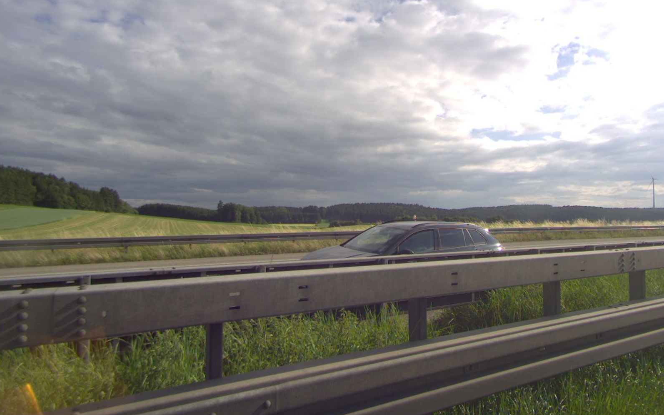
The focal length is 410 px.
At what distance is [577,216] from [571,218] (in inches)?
16.4

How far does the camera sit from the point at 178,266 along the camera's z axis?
37.1ft

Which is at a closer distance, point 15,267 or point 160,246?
point 15,267

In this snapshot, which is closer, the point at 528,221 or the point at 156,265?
the point at 156,265

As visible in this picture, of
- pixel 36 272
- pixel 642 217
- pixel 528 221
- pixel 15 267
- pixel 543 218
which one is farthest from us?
pixel 642 217

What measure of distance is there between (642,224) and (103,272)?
34.7 m

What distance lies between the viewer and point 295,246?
54.3 feet

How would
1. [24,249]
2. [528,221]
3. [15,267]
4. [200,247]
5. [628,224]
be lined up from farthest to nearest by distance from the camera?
[628,224], [528,221], [200,247], [24,249], [15,267]

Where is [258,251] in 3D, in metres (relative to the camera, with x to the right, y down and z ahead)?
(-2.72, 1.58, 15.42)

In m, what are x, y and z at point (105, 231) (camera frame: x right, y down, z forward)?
(-7.57, 0.75, 14.19)

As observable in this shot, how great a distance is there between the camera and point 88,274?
9923mm

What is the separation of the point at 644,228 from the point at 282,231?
93.9ft

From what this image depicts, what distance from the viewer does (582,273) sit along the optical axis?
3.09 meters

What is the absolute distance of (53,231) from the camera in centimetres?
1358

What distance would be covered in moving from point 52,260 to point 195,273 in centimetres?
574

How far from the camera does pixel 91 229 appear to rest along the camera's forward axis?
14489mm

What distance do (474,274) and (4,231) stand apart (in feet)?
46.3

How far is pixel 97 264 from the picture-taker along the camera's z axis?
11543 mm

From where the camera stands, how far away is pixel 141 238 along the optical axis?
1440 centimetres

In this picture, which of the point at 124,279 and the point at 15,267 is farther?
the point at 15,267

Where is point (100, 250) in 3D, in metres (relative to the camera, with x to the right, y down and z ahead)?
(-7.41, 1.32, 13.60)

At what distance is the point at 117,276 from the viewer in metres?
9.89

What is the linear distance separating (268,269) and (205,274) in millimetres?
1719
